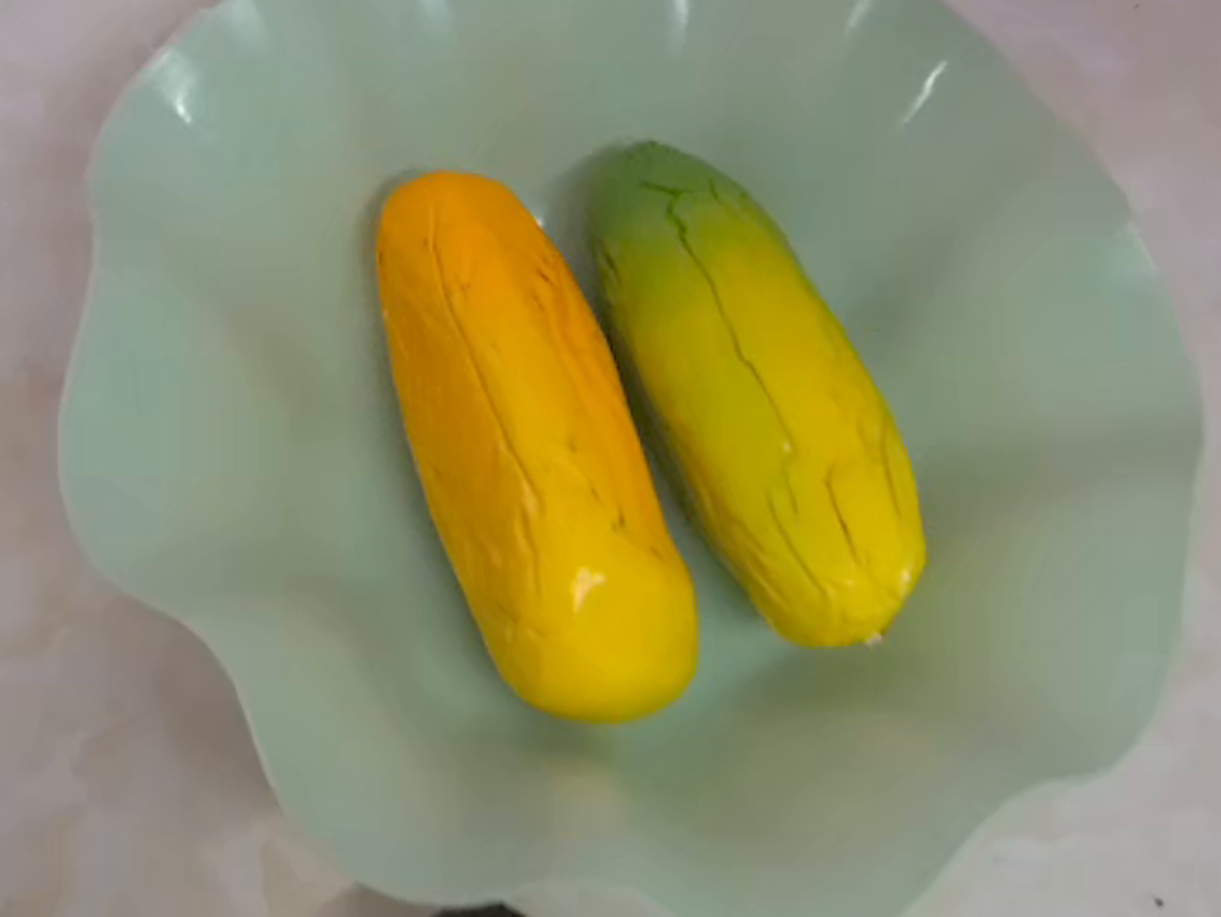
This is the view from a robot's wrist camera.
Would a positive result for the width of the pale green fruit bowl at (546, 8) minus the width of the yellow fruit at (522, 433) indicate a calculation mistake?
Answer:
no
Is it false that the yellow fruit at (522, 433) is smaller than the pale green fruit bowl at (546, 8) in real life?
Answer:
no
